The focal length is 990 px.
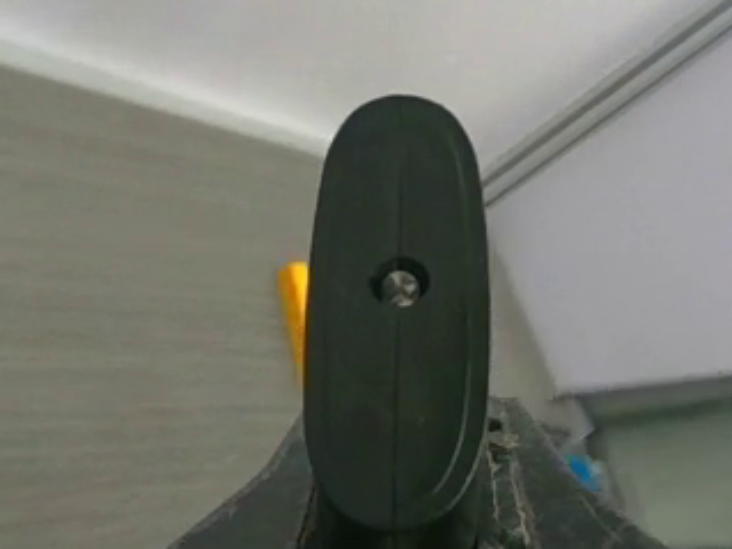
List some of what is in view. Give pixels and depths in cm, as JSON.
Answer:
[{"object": "remote", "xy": [395, 315], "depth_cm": 8.2}]

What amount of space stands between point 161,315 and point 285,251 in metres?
0.148

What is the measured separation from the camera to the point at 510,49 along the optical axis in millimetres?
861

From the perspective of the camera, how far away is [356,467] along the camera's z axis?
3.08 inches

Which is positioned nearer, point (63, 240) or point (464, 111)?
point (63, 240)

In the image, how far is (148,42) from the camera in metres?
0.712

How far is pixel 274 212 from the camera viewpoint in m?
0.753

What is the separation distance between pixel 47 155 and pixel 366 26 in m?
0.277

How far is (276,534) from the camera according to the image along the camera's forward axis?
0.091 metres

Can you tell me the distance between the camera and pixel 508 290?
97.1 cm

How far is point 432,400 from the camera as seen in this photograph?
8.0 centimetres

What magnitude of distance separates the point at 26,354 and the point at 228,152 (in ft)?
0.891

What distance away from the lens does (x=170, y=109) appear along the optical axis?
740 millimetres

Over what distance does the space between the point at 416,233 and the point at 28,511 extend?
44.4 cm

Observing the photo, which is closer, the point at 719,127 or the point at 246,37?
the point at 246,37

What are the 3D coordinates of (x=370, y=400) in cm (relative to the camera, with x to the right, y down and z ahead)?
(0.1, 1.0, 8.0)

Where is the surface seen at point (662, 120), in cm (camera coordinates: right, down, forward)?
(28.6, -14.8, 93.8)

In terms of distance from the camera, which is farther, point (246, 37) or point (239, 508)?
point (246, 37)
